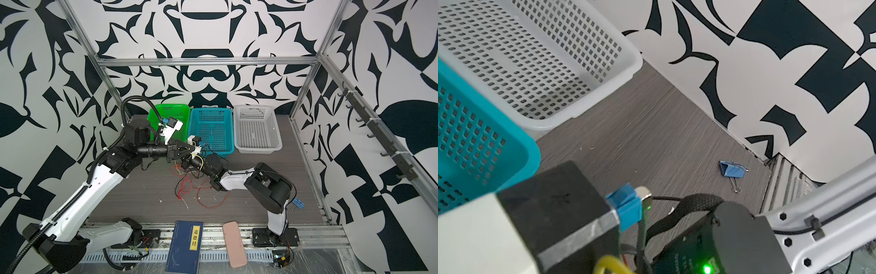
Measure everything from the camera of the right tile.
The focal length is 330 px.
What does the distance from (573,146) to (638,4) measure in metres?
0.398

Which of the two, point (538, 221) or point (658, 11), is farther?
point (658, 11)

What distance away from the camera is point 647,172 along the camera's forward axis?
582 mm

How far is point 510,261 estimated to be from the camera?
86 millimetres

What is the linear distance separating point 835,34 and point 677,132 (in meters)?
0.364

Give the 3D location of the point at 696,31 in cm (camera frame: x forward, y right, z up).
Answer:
(74.2, 9.6, 22.8)

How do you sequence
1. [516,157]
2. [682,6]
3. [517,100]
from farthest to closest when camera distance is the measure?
[682,6], [517,100], [516,157]

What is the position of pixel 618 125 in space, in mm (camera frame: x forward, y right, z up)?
(615, -66, 20)

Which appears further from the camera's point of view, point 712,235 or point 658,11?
point 658,11

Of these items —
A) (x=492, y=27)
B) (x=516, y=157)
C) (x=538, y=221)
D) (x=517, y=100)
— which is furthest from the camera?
(x=492, y=27)

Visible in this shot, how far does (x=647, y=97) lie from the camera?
69.9cm

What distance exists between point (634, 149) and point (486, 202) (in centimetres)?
50.2

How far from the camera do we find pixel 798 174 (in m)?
0.783

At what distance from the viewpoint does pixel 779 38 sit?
661 mm

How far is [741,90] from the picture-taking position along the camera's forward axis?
29.92 inches

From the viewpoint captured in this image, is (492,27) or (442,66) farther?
(492,27)

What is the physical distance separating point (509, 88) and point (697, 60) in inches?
16.35

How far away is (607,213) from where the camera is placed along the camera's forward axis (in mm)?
99

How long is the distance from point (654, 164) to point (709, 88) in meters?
0.290

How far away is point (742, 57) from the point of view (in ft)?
2.360

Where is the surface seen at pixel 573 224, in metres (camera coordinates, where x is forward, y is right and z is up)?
(0.094, -0.023, -0.023)

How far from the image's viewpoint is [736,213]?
0.183 meters

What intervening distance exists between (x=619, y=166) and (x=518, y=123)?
0.200 meters
